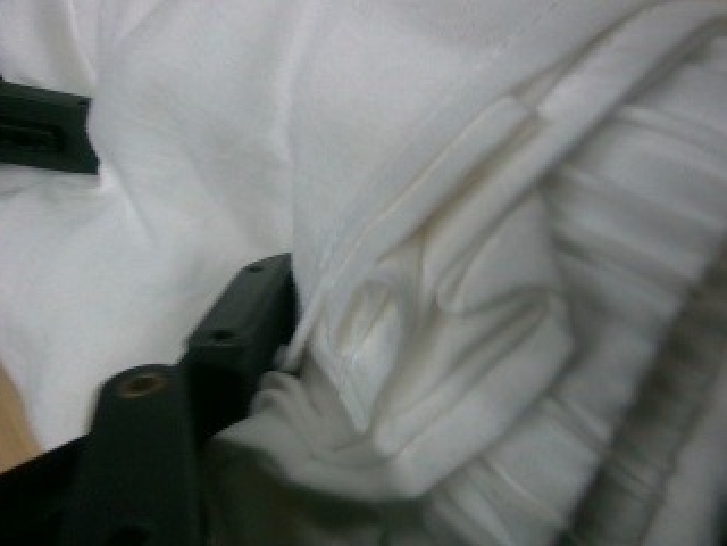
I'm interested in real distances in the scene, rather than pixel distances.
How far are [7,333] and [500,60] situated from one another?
0.555 ft

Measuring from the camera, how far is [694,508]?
0.057 meters

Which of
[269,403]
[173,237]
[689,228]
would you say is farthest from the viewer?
[173,237]

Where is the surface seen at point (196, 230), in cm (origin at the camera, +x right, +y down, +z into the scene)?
(-4.3, -1.1, 13.0)

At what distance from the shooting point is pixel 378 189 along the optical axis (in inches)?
2.61

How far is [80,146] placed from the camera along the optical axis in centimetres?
14.8

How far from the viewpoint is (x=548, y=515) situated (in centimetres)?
5.6

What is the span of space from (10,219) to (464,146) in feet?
0.577

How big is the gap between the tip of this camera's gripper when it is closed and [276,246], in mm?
34

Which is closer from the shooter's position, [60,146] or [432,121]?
[432,121]

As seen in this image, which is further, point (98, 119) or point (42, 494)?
point (98, 119)

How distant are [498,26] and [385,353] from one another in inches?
1.75

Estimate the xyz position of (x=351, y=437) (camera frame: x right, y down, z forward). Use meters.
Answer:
(-0.002, 0.023, 0.068)

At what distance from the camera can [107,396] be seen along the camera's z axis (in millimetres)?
68

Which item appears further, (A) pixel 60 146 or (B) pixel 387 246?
(A) pixel 60 146

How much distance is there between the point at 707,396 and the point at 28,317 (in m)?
0.165

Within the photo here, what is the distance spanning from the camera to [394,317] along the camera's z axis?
6.5 cm

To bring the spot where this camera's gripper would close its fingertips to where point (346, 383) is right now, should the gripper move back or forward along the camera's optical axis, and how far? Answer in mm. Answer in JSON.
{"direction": "back", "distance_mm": 41}

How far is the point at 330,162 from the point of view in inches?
2.99

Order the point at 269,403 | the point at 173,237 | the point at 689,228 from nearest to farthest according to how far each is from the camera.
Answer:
the point at 689,228, the point at 269,403, the point at 173,237

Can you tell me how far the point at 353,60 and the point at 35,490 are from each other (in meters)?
0.074

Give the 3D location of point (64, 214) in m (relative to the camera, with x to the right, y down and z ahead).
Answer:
(-0.099, -0.019, 0.166)

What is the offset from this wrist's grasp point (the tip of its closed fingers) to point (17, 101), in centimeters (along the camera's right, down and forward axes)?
(-10.7, -5.4, 2.6)

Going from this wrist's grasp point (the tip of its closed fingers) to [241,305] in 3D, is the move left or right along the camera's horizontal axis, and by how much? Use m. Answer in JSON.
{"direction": "left", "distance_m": 0.032}

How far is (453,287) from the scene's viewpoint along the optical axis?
6.0cm

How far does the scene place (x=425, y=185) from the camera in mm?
61
